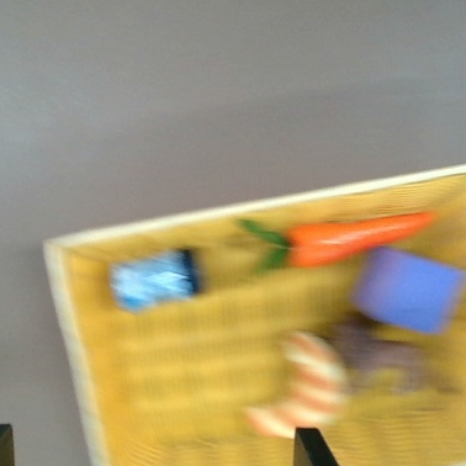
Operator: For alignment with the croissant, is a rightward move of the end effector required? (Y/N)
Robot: Y.
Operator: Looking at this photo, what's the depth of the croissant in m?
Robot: 0.473m.
